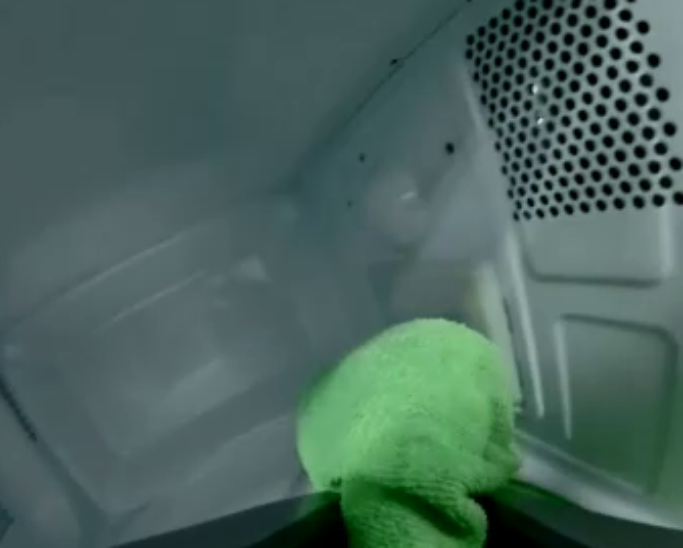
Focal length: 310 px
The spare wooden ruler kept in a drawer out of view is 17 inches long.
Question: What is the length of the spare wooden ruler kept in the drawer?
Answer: The spare wooden ruler is 17 inches long.

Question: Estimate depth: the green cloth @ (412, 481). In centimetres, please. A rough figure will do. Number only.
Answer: 6

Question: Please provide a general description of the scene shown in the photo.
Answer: The photo shows the interior of a pale, enclosed compartment with smooth, molded walls. A bunched green cloth is positioned near the bottom of the view, with dark parts beside its base. A panel with many small dark holes is visible at the upper right.

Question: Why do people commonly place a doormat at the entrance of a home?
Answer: People place a doormat at the entrance so that dirt and moisture may be wiped from shoes before entering.

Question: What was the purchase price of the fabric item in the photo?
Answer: The photo cannot show its price.

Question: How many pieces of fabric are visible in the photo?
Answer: One piece of fabric is visible.

